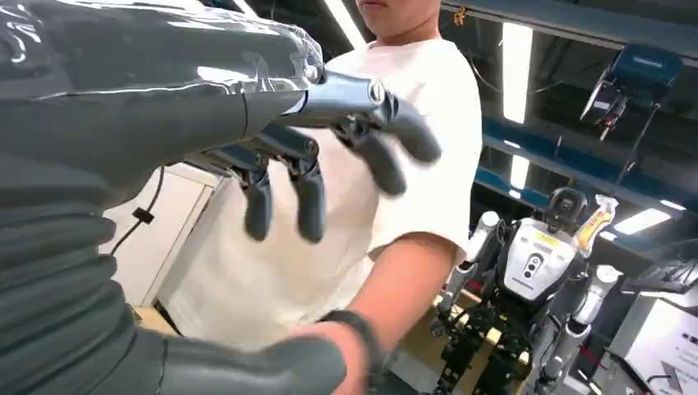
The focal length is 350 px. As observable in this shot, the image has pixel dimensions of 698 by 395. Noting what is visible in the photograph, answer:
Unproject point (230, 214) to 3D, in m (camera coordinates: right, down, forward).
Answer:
(-0.215, 0.026, 0.612)

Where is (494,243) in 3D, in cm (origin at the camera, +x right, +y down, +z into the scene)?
(72.9, 22.9, 183.6)

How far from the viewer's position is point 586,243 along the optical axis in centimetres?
158.5

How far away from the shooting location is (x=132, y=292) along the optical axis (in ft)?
1.846

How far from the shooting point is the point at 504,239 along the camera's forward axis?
1776mm

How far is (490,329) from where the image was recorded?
6.011ft

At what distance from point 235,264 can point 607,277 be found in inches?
64.50

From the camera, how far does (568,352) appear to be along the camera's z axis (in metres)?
1.551

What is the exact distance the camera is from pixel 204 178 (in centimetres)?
58.6

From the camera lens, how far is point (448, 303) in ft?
6.066

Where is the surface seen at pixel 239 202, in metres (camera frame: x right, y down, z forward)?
(-0.200, 0.005, 0.611)

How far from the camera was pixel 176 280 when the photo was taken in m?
0.624

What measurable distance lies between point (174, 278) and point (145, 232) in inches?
4.83

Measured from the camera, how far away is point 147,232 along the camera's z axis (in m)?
0.546
